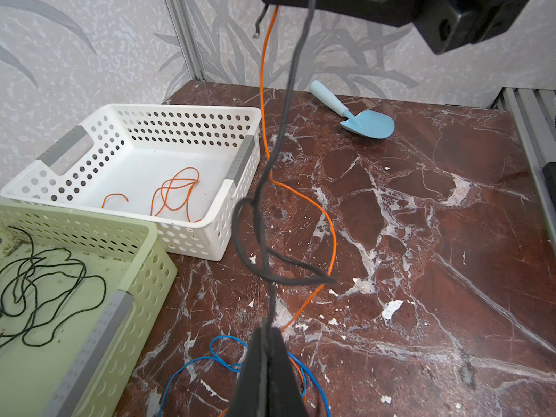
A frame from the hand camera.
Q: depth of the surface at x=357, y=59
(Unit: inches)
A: 20.8 inches
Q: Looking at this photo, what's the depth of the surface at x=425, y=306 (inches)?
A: 9.6 inches
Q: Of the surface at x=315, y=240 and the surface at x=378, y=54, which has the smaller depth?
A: the surface at x=315, y=240
